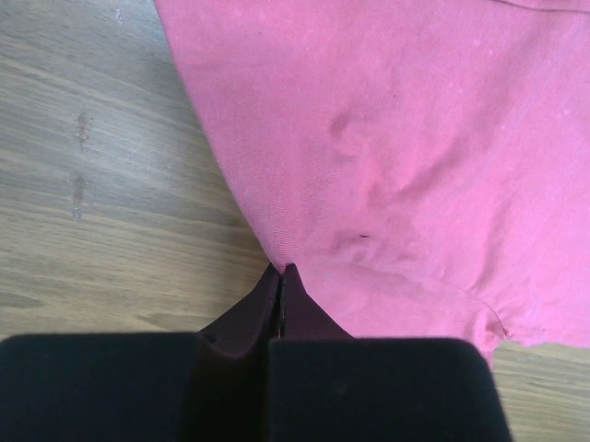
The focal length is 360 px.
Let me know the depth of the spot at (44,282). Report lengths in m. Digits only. 0.187
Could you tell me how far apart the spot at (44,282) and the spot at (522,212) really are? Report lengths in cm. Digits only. 27.5
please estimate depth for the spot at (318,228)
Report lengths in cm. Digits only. 19.0
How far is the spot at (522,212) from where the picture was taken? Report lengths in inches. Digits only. 8.6
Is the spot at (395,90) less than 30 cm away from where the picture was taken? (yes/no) yes
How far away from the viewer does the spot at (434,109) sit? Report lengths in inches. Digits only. 7.1
